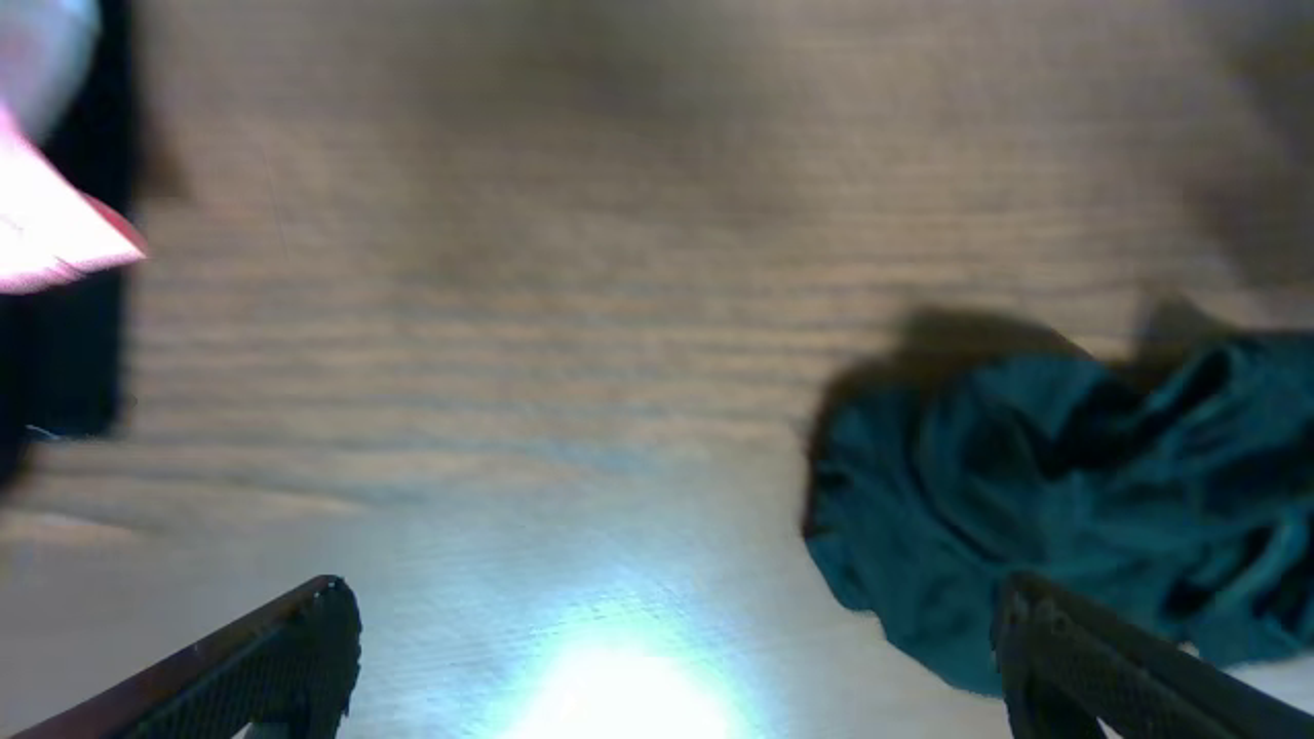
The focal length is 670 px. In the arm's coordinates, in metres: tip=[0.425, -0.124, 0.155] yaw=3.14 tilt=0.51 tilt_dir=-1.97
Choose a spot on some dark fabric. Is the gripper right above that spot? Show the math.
Dark fabric: at (1052, 473)
Where the gripper would land: (568, 463)
Gap right in the picture ≈ 0.170 m
Gap up in the picture ≈ -0.001 m
Picture right, in the arm's axes = (cos(yaw), sin(yaw)) = (cos(3.14), sin(3.14)) = (-1.000, 0.002)
Picture up, in the arm's axes = (-sin(yaw), cos(yaw)) = (-0.002, -1.000)
Move = gap right * picture right + gap up * picture up = 0.170 * (-1.000, 0.002) + (-0.001) * (-0.002, -1.000) = (-0.170, 0.001) m
Target = tip + move = (0.425, -0.124) + (-0.170, 0.001) = (0.255, -0.123) m
Length of the move = sqrt((-0.170)^2 + 0.001^2) = 0.170 m
Lined up (within 0.02 m)? 0.170 >= 0.02, so no
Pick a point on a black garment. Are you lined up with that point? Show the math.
Black garment: at (62, 325)
Where the gripper would land: (568, 463)
Gap right in the picture ≈ -0.165 m
Gap up in the picture ≈ 0.048 m
Picture right, in the arm's axes = (cos(yaw), sin(yaw)) = (cos(3.14), sin(3.14)) = (-1.000, 0.002)
Picture up, in the arm's axes = (-sin(yaw), cos(yaw)) = (-0.002, -1.000)
Move = gap right * picture right + gap up * picture up = -0.165 * (-1.000, 0.002) + 0.048 * (-0.002, -1.000) = (0.165, -0.048) m
Target = tip + move = (0.425, -0.124) + (0.165, -0.048) = (0.590, -0.172) m
Length of the move = sqrt(0.165^2 + (-0.048)^2) = 0.172 m
Lined up (within 0.02 m)? 0.172 >= 0.02, so no
